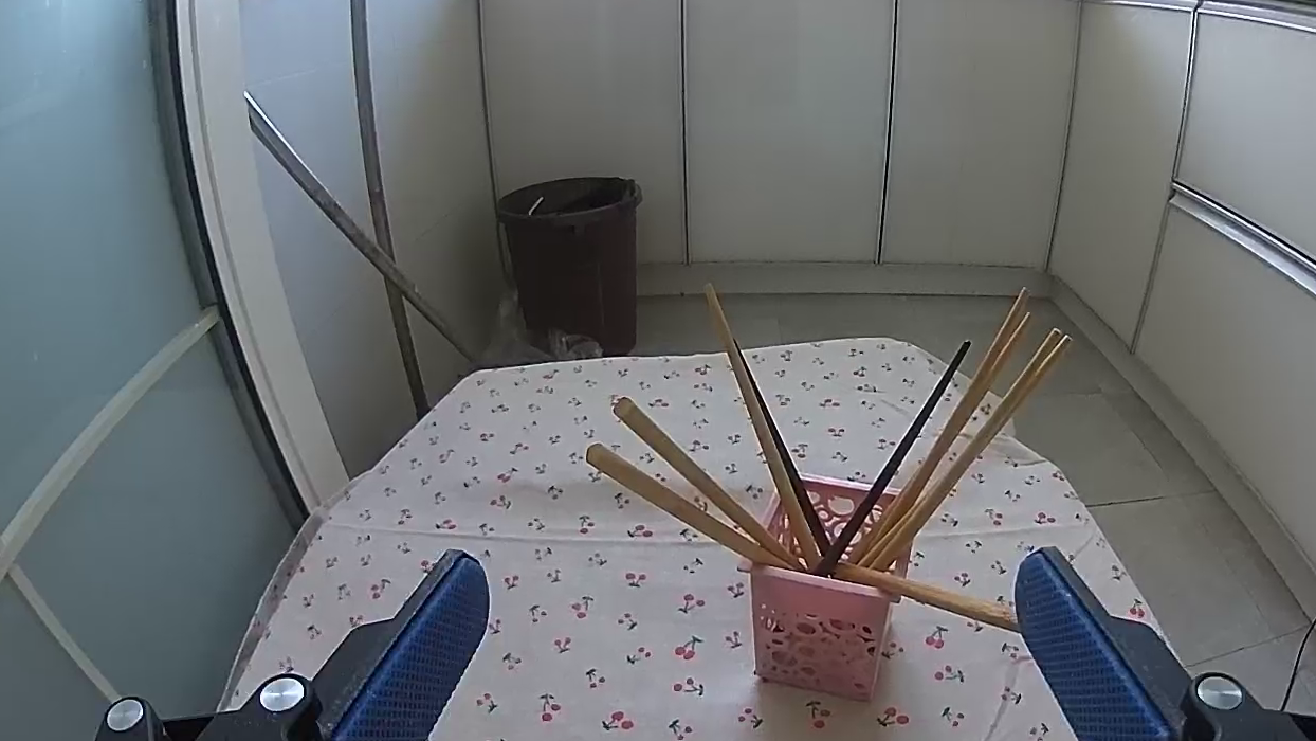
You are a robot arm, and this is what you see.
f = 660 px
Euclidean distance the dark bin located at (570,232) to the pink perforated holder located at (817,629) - 33.3 in.
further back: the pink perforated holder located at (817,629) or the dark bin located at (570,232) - The dark bin.
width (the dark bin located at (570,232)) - 8.6 in.
